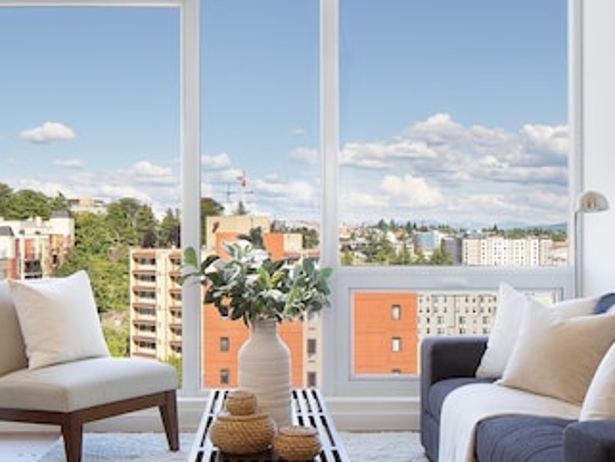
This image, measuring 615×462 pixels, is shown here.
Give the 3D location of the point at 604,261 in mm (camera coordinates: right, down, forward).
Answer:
(1593, 168, 4870)

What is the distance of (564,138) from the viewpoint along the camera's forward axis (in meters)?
5.28

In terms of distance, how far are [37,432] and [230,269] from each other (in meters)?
1.79

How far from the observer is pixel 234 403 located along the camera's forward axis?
294 centimetres

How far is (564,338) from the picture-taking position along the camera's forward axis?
358 cm

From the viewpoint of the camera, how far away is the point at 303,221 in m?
5.17

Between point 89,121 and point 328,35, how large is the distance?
1.49m

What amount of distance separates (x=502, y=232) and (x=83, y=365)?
2539 mm

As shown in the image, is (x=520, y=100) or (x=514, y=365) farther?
(x=520, y=100)

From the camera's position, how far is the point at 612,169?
187 inches

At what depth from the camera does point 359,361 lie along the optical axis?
17.0 ft

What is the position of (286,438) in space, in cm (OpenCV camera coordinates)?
(-7, 66, 278)

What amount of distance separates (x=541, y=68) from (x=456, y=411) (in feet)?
8.32

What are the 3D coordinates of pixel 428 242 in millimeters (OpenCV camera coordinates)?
(702, 69, 5218)

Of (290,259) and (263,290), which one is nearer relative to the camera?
(263,290)

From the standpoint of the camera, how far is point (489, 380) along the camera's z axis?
397 cm

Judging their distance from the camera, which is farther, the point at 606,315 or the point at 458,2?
the point at 458,2

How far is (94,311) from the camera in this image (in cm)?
463

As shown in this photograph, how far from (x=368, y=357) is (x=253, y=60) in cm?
187

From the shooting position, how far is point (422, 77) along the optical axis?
17.1ft

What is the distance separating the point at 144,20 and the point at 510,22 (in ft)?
7.03
